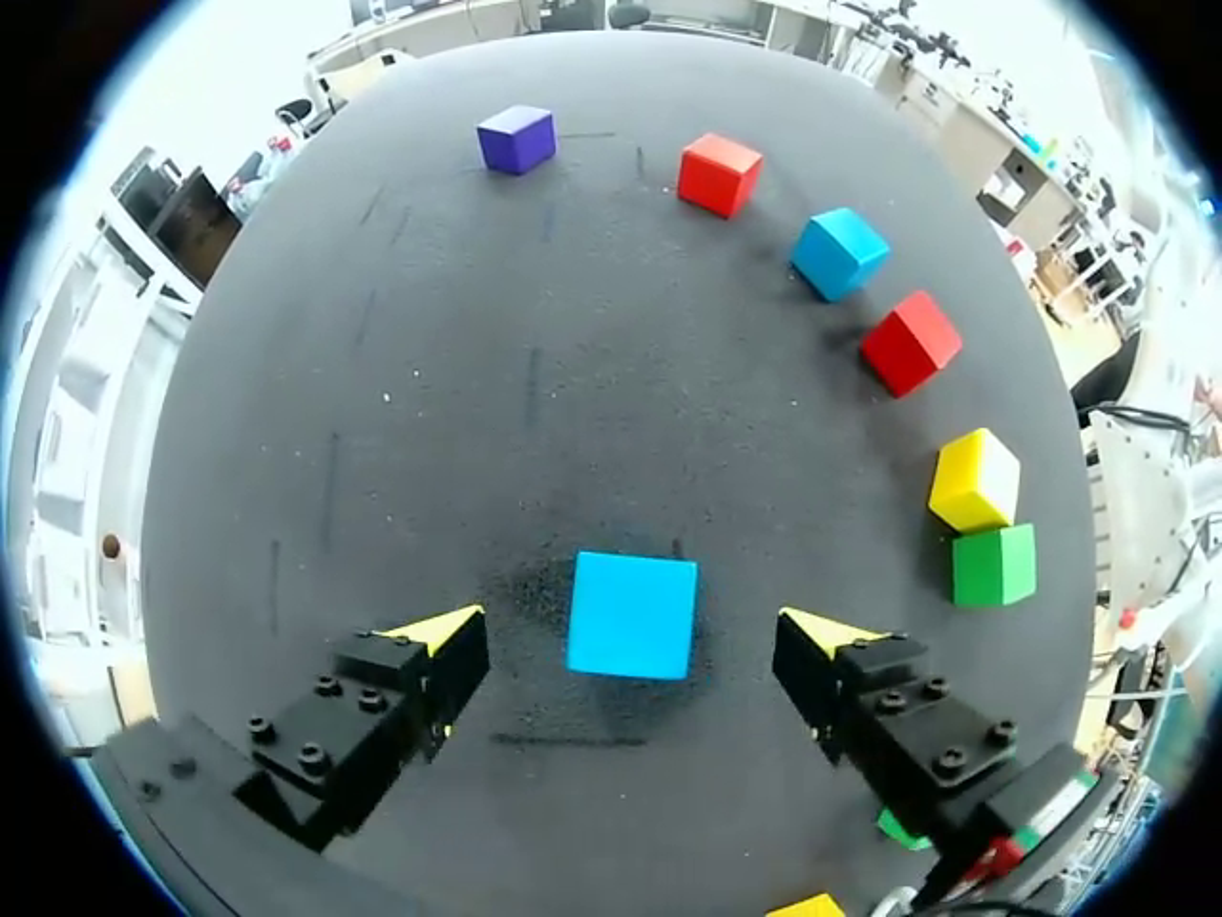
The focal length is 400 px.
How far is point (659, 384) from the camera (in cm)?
14.1
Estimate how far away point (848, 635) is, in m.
0.08
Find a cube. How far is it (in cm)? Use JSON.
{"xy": [631, 612], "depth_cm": 9.4}
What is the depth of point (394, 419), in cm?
13.4
